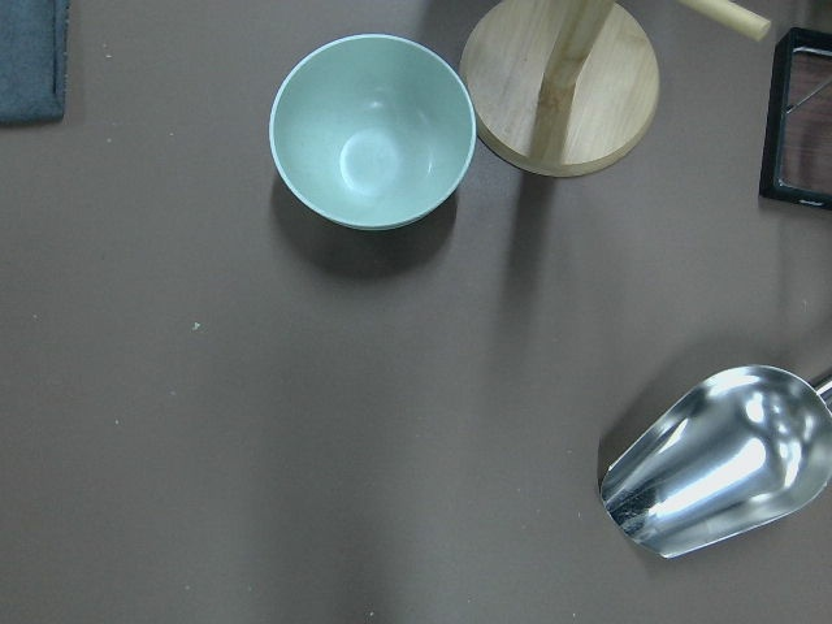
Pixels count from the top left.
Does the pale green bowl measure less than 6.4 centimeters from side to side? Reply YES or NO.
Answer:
NO
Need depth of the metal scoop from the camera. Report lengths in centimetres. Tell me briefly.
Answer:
Looks like 39.7 centimeters.
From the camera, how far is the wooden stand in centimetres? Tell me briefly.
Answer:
42.2 centimeters or so.
